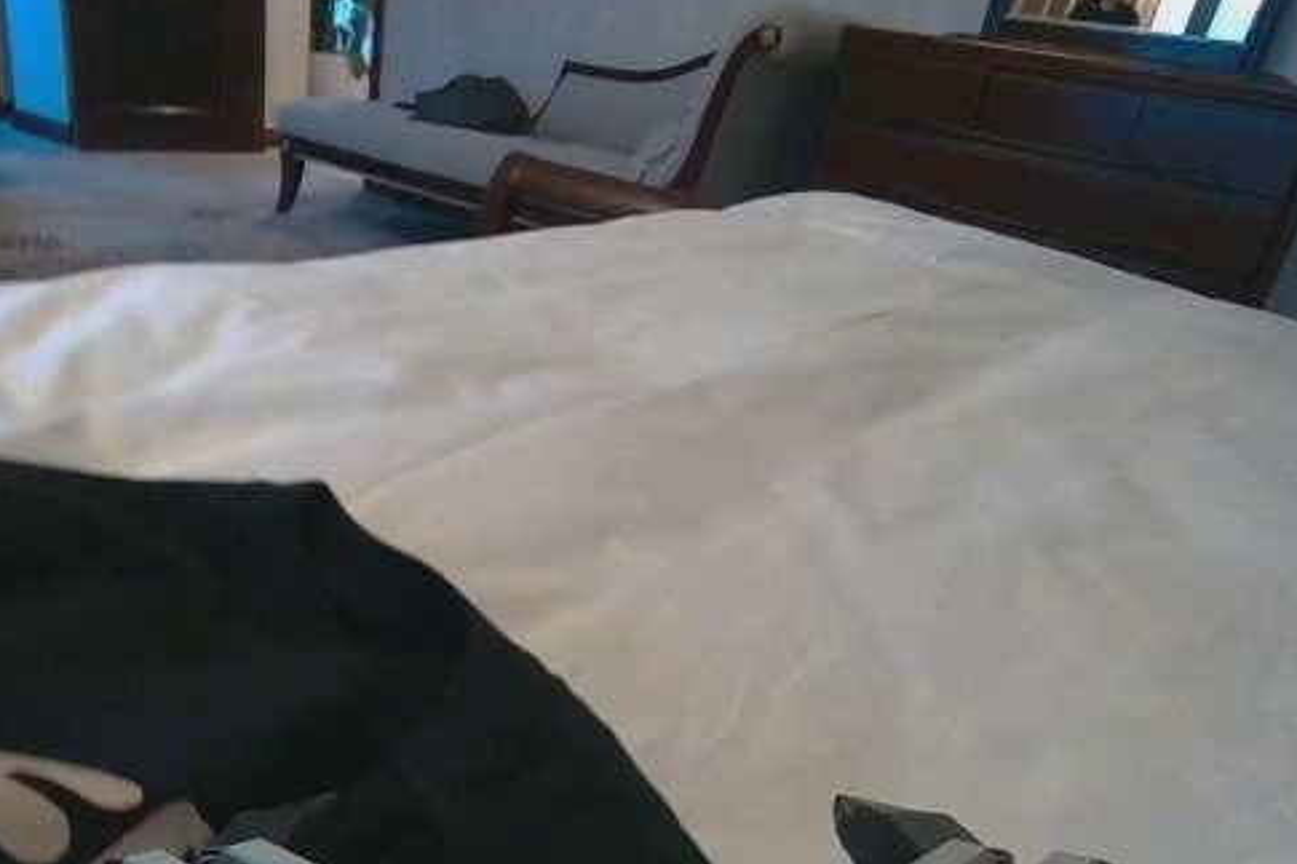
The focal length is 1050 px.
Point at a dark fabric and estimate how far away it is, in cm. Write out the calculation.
Pixel: (488, 105)
Endpoints: (416, 96), (528, 109)
Apparent size = √((528 - 416)² + (109 - 96)²) = 113 px
Actual size ≈ 39.2 cm
Distance from the camera = focal length · actual size / apparent size = 1050 · 39.2 / 113 = 364.2 cm
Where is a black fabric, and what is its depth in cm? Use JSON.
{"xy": [215, 645], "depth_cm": 32.9}
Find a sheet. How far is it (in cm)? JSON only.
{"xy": [867, 498], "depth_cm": 50.9}
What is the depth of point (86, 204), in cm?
342.7
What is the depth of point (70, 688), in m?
0.292
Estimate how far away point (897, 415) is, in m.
0.645
